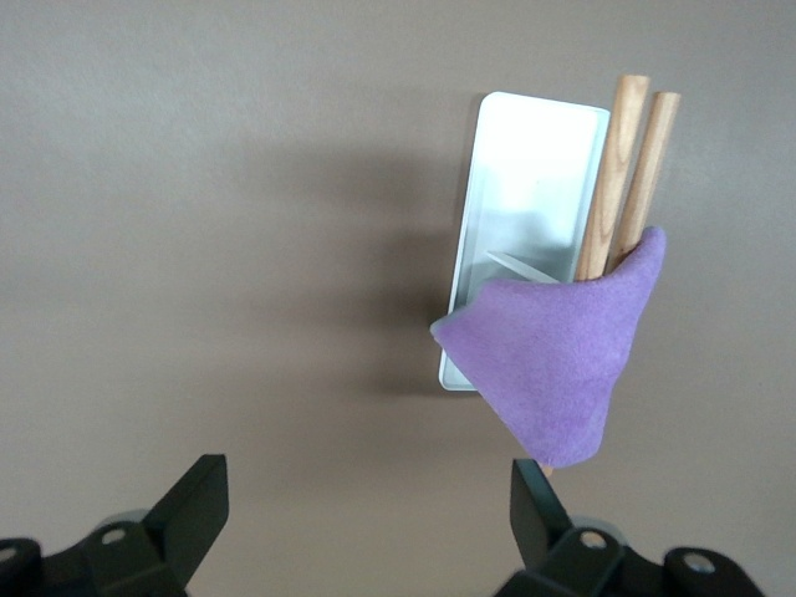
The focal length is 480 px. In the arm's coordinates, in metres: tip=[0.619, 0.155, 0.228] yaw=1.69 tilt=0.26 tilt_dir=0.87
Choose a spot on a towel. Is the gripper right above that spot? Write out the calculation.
Towel: at (561, 362)
Going straight down, the gripper lands at: (336, 304)
Error right in the image ≈ 0.124 m
Error up in the image ≈ -0.008 m
Image right, in the arm's axes = (cos(yaw), sin(yaw)) = (cos(1.69), sin(1.69)) = (-0.119, 0.993)
Image up, in the arm's axes = (-sin(yaw), cos(yaw)) = (-0.993, -0.119)
Move = error right · image right + error up · image up = 0.124 · (-0.119, 0.993) + (-0.008) · (-0.993, -0.119) = (-0.007, 0.124) m
New position = tip + move = (0.619, 0.155) + (-0.007, 0.124) = (0.612, 0.279) m
Distance to move = √((-0.007)² + 0.124²) = 0.124 m
Lined up (within 0.02 m)? 0.124 ≥ 0.02, so no
